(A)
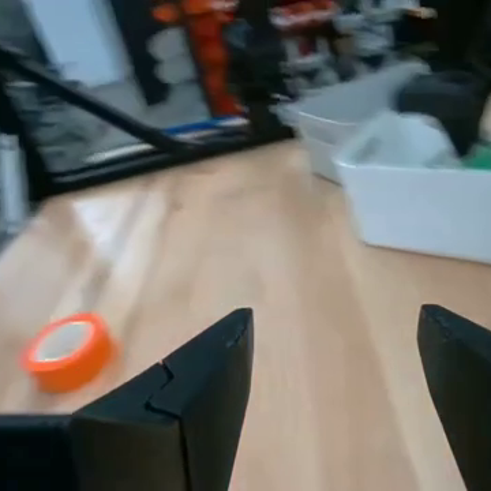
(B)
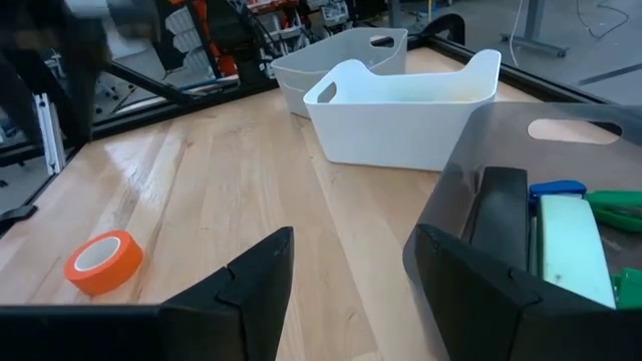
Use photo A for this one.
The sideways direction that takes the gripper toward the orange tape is left.
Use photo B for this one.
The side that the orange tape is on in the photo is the left.
